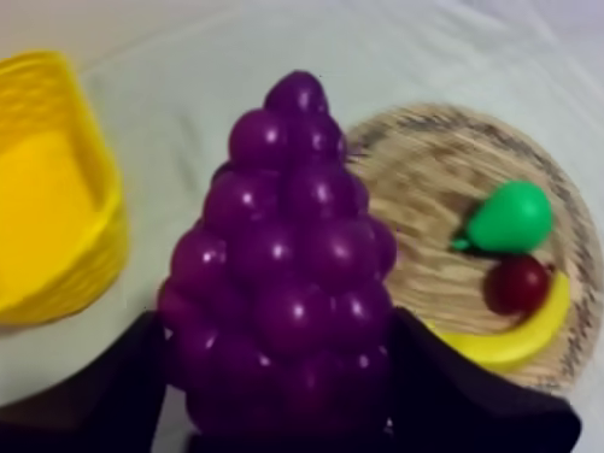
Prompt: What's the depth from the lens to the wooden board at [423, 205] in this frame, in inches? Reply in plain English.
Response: Relative to the camera, the wooden board at [423, 205] sits at a depth of 17.3 in.

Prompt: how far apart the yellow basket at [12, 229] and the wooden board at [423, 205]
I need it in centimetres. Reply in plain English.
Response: The wooden board at [423, 205] lies at a distance from the yellow basket at [12, 229] of about 40.8 cm.

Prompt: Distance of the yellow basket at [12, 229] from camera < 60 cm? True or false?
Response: true

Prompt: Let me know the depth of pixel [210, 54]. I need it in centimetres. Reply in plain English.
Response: Along the camera's viewing axis, pixel [210, 54] is 49.6 cm out.

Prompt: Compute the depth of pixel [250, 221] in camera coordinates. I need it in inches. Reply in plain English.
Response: The depth of pixel [250, 221] is 4.7 in.

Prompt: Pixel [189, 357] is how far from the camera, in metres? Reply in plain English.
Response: The estimated depth of pixel [189, 357] from the camera is 0.118 m.

